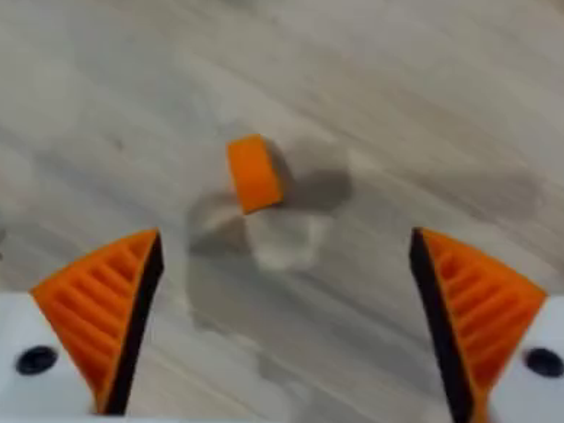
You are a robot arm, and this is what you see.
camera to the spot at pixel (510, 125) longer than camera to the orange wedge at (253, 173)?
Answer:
yes
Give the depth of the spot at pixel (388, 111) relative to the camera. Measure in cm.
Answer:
33.6 cm
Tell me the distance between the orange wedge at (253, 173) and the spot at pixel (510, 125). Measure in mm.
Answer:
177 mm
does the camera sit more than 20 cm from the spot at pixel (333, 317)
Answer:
yes
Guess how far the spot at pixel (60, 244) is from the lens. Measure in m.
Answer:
0.343 m
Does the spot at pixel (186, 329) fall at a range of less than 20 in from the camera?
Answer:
yes
